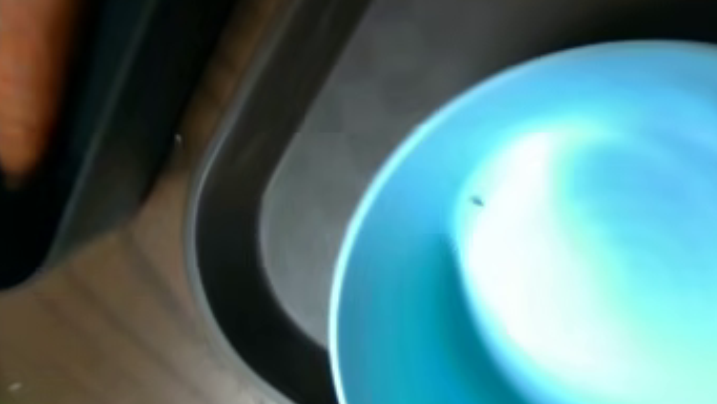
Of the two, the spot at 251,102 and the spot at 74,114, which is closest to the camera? The spot at 251,102, by the look of it.
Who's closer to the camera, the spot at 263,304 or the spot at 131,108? The nearer one is the spot at 131,108.
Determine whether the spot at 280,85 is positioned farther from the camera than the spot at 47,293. nope
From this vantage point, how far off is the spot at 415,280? Roughly 16.2 cm from the viewpoint.
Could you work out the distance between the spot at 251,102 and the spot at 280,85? Roughly 0.9 cm.
